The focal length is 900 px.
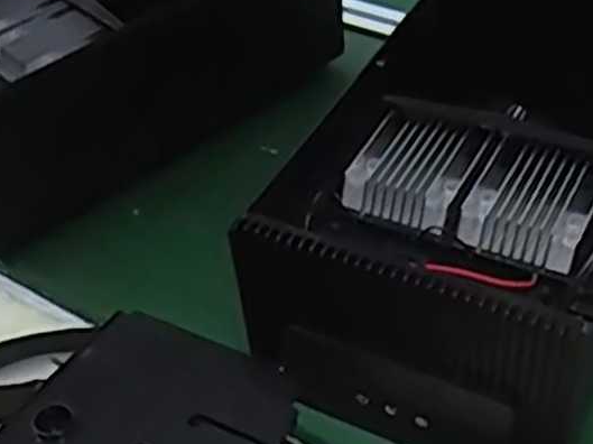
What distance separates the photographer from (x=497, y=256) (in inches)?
19.48

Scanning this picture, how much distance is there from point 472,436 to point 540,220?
0.413 ft

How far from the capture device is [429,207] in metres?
0.519

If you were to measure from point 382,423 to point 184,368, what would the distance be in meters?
0.122

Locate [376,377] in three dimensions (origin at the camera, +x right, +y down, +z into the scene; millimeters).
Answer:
(45, 88, 506)

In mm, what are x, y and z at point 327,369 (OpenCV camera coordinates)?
(18, 85, 513)

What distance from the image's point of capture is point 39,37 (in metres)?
0.683

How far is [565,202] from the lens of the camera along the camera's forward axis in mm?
502

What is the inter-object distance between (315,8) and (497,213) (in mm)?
315

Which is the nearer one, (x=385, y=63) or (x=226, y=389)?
(x=226, y=389)

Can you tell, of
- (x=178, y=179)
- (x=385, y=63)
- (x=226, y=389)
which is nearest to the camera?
(x=226, y=389)

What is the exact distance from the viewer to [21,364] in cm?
56.6

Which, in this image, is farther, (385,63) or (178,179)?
(178,179)

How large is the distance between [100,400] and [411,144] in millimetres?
236

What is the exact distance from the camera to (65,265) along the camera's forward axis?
70.2cm

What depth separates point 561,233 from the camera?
49.2 centimetres

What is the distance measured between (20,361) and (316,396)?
0.637ft

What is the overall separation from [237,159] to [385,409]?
1.047 feet

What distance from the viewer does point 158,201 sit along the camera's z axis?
2.358ft

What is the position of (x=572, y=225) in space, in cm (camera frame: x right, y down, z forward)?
(15.1, 0.2, 49.2)

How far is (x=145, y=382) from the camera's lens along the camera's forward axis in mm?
458

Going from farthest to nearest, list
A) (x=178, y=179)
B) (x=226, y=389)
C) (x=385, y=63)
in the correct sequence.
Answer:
1. (x=178, y=179)
2. (x=385, y=63)
3. (x=226, y=389)
